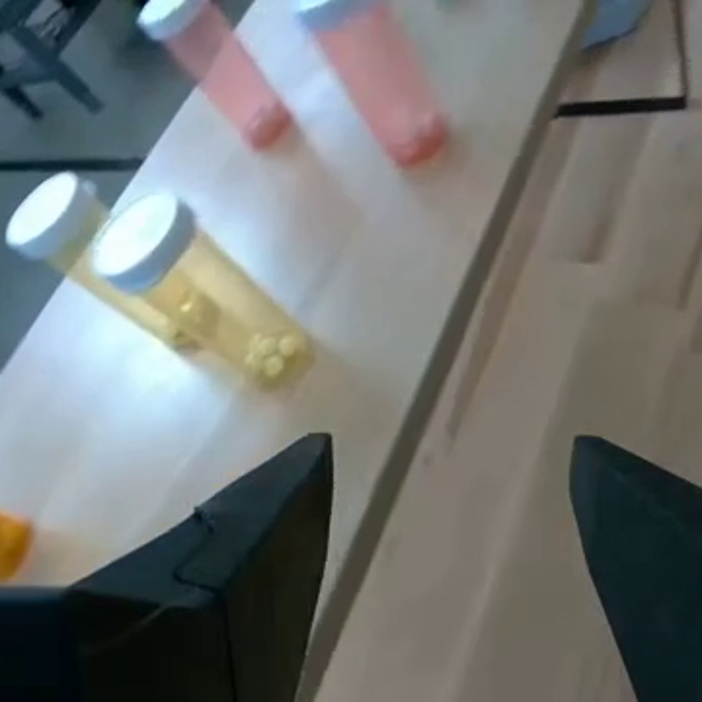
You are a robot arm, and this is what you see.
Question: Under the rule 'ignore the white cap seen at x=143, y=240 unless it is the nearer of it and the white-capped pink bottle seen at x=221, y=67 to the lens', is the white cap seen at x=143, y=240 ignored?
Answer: No.

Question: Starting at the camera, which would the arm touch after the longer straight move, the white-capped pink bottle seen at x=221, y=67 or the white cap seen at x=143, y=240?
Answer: The white-capped pink bottle.

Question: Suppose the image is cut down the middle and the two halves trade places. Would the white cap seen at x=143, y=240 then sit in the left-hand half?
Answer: No.

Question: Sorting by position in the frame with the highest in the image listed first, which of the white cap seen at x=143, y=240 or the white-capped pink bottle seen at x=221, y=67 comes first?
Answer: The white-capped pink bottle.

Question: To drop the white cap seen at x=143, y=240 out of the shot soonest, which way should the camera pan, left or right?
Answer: Right.

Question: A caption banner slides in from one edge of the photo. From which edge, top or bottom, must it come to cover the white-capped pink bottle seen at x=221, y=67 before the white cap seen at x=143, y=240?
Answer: Top.

